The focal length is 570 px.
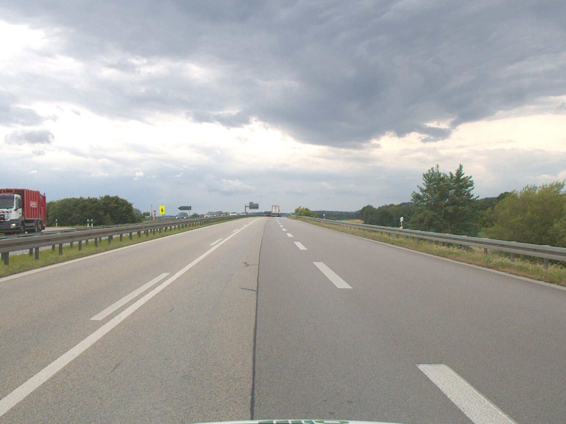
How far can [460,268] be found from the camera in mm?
15722

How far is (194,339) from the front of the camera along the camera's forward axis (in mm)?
6698

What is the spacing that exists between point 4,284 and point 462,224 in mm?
36859

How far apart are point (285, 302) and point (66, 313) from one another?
11.3 ft

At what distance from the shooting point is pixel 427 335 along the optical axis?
280 inches

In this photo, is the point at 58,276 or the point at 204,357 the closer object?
the point at 204,357

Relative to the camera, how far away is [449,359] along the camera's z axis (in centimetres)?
599

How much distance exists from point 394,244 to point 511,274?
12.3 m

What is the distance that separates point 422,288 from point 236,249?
11305 mm

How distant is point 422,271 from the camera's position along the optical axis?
14660mm

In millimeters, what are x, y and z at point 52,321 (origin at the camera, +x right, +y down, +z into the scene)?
(-3046, 1380, 7501)

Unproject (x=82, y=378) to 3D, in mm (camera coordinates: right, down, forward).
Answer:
(-1792, 1414, 5073)

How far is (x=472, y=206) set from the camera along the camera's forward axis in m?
43.5

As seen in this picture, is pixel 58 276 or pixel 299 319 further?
pixel 58 276

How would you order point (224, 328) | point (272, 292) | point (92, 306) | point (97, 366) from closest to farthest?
point (97, 366) → point (224, 328) → point (92, 306) → point (272, 292)

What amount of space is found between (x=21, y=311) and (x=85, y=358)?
120 inches

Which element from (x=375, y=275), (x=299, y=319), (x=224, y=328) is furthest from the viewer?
(x=375, y=275)

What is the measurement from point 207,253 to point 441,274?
869 centimetres

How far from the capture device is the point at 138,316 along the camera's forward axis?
800cm

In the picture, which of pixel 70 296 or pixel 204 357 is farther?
pixel 70 296

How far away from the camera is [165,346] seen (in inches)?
247

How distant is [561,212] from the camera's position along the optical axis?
2502cm

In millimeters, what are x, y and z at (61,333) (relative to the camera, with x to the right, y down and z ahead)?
(-2651, 1385, 6780)
